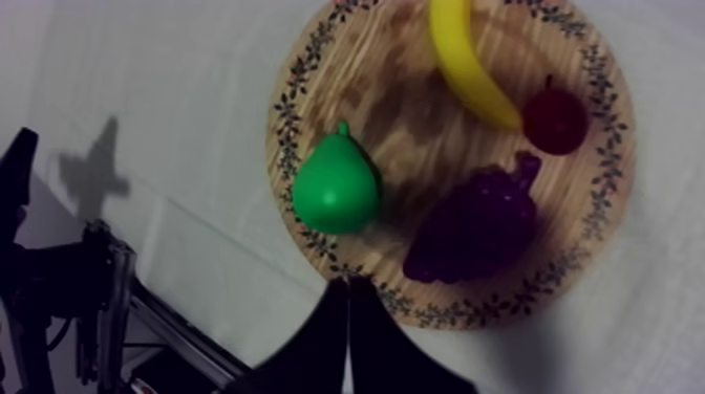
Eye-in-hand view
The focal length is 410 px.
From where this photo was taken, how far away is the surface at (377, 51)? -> 333mm
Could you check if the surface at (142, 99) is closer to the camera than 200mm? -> no
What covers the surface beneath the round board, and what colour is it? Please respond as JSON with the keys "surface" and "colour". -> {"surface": "cloth", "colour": "white"}
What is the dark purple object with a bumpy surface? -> It is a bunch of grapes, apparently a toy or artificial one.
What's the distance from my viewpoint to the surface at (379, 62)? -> 333mm
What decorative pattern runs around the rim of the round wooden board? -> A dark leafy vine pattern
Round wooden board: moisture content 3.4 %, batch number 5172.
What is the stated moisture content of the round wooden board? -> The stated moisture content of the round wooden board is 3.4 %.
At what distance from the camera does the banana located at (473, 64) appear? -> 275mm
